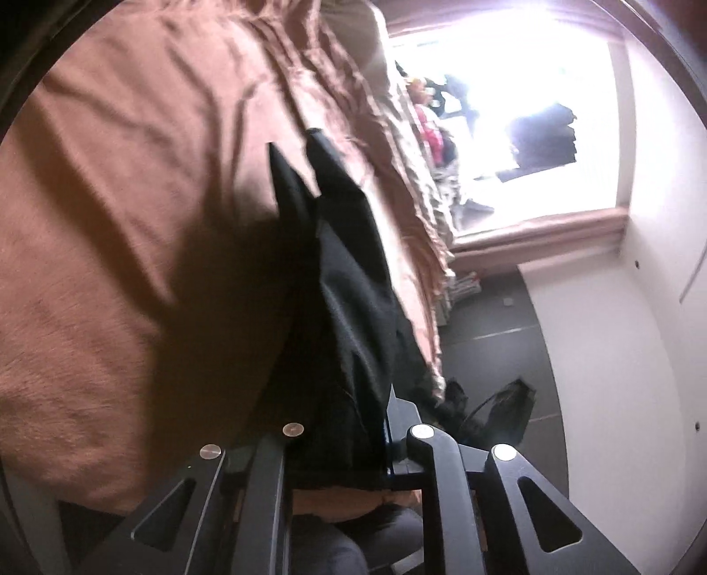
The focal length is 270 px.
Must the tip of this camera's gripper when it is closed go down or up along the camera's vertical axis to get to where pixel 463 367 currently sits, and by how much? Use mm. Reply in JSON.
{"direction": "down", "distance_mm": 401}

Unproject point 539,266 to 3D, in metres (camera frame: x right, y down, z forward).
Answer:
(1.633, -0.366, 2.002)

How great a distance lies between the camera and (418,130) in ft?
4.706

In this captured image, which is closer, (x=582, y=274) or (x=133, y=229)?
(x=133, y=229)

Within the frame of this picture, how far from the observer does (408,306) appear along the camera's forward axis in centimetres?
81.2

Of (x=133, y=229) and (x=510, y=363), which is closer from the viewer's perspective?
(x=133, y=229)

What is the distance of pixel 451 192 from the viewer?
1.833 m

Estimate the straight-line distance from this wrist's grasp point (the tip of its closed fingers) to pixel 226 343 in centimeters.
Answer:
9.9

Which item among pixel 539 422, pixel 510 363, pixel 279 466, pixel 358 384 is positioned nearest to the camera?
pixel 279 466

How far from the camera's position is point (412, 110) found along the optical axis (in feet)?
4.318

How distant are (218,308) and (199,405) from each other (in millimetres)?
69

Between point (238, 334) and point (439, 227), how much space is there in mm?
1254

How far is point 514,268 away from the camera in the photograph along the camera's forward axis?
210.4 centimetres

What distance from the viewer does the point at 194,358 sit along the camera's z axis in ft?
0.482

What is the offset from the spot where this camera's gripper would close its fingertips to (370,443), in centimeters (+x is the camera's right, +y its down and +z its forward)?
(0.6, 1.1, -4.7)

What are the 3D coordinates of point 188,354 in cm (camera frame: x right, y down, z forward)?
(-10.2, 2.9, 14.4)

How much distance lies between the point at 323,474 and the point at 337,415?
0.020 meters

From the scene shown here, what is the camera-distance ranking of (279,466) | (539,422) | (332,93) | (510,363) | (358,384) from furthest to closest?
(510,363)
(539,422)
(332,93)
(358,384)
(279,466)

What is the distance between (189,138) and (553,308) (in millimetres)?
2326

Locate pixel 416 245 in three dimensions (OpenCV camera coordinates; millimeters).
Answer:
(235, -235, 1008)

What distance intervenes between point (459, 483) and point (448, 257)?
147.6cm

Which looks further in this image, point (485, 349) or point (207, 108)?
point (485, 349)

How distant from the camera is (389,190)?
85.2 centimetres

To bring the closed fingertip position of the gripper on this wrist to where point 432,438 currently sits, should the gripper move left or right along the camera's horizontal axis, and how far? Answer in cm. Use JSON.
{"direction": "right", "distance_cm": 2.4}

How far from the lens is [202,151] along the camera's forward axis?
173mm

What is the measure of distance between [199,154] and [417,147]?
47.45 inches

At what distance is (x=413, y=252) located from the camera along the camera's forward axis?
100.9cm
